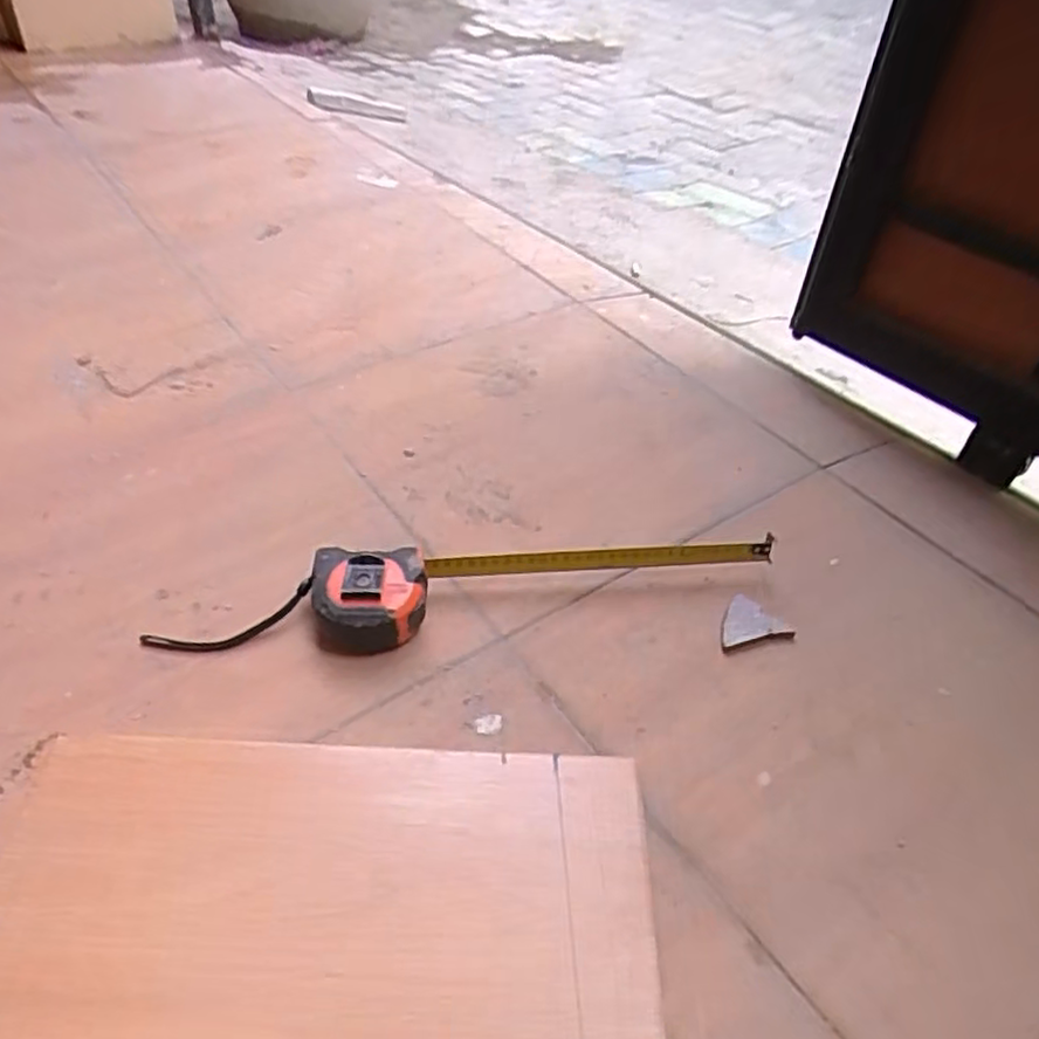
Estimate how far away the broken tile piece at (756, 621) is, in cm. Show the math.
Opposite edges: (720, 631), (795, 631)
True size ≈ 6.2 cm
Apparent size = 795 - 720 = 75 px
Focal length ≈ 800 px
Distance = focal length × true size / apparent size = 800 × 6.2 / 75 = 66.1 cm
